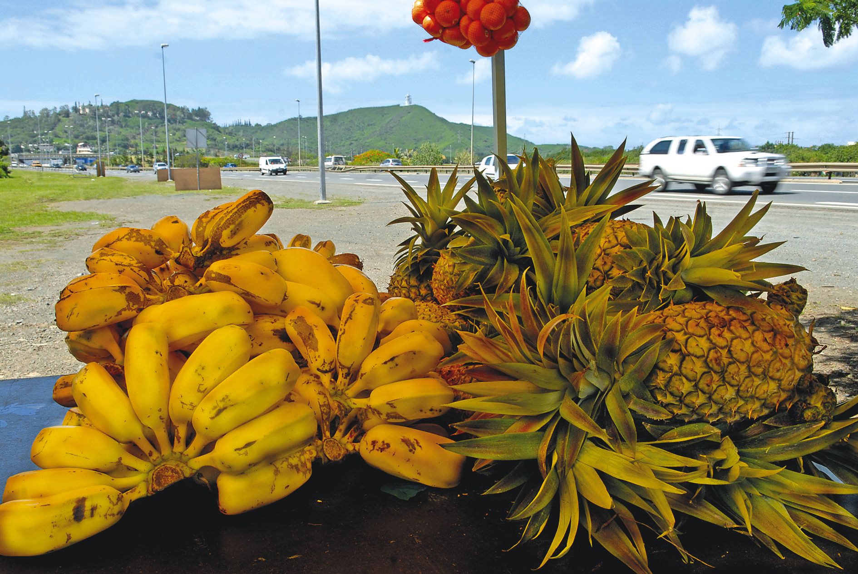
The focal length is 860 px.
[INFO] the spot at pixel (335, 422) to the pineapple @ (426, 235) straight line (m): 0.53
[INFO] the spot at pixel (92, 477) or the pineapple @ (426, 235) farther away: pineapple @ (426, 235)
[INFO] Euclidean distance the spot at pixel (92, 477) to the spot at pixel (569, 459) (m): 0.72
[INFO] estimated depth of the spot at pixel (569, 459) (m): 1.22
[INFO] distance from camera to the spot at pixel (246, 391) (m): 1.30
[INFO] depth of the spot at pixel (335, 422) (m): 1.46
